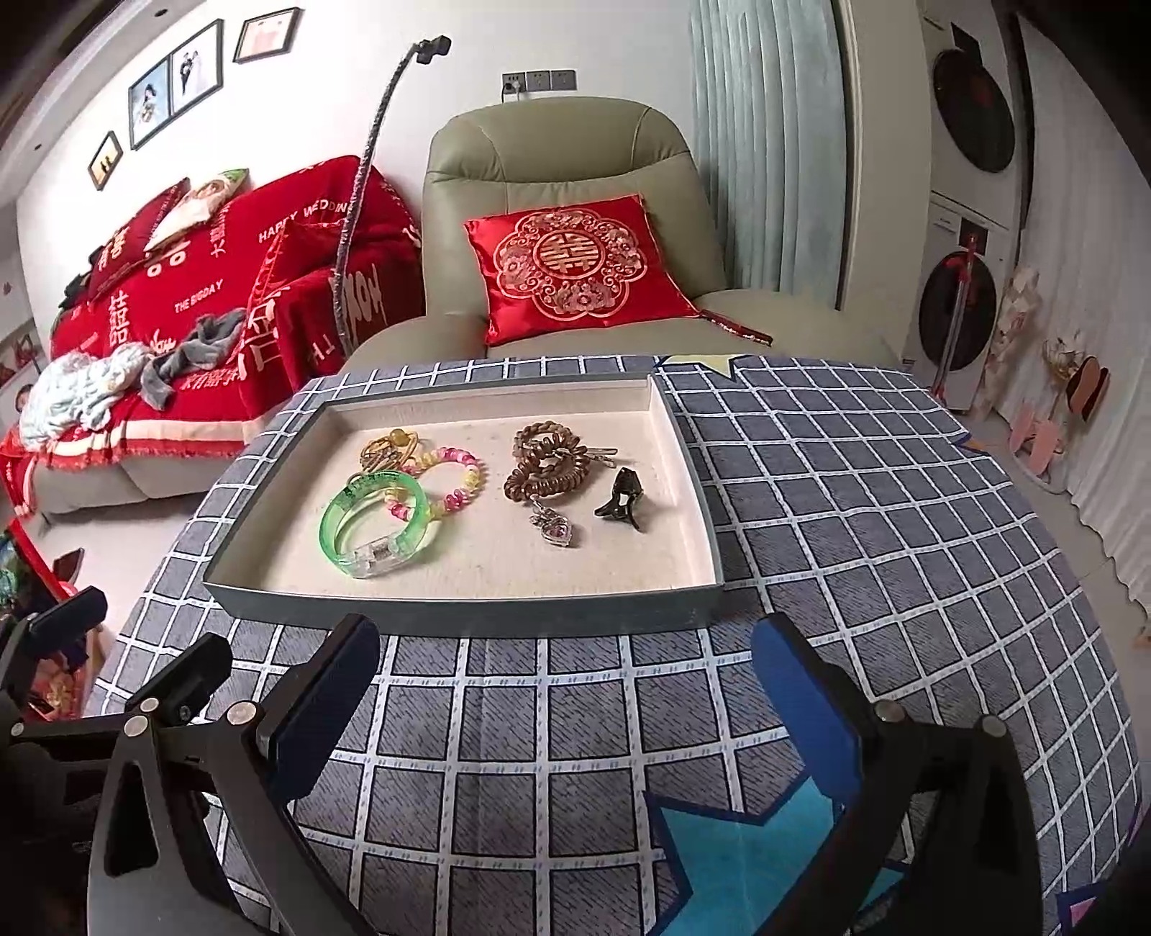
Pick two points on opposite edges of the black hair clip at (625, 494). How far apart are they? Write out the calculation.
Actual size ≈ 3.1 cm
Opposite edges: (617, 519), (634, 471)
Size in the image = √((634 − 617)² + (519 − 471)²) = 51 px
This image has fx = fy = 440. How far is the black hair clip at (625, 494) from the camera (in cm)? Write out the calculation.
Depth = focal length × actual size ÷ size in the image = 440 × 3.1 ÷ 51 = 26.7 cm
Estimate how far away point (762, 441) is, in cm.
32.0
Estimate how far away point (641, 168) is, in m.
0.923
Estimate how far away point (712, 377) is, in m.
0.407
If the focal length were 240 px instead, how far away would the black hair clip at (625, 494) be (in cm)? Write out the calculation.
Depth = focal length × actual size ÷ size in the image = 240 × 3.1 ÷ 51 = 14.6 cm
